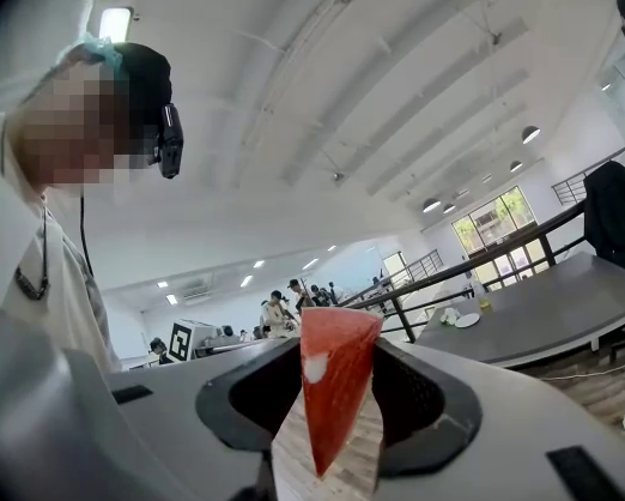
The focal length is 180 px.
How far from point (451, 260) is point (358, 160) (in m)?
5.732

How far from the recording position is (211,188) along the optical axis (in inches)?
107.46

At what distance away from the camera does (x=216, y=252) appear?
7.951 feet

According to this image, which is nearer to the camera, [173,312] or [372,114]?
[372,114]

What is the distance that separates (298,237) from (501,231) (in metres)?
7.655

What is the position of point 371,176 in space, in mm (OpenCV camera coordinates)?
(1684, -2163, 4867)

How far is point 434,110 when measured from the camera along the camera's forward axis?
2.826 meters

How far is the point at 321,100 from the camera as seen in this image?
2244 mm

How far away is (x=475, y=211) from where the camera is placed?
5426mm

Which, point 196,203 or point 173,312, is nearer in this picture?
point 196,203

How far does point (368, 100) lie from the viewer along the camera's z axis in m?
2.465

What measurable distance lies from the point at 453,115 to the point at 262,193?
15.708 feet

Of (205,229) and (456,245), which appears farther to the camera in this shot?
(456,245)

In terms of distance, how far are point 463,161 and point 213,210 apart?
738.1 cm

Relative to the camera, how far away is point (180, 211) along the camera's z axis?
7.662ft

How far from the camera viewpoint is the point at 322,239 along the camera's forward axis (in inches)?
145.04

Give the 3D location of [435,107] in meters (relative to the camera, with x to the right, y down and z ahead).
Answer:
(2.502, -3.106, 2.730)

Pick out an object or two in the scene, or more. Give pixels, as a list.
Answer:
- red wedge (335,385)
- table (553,303)
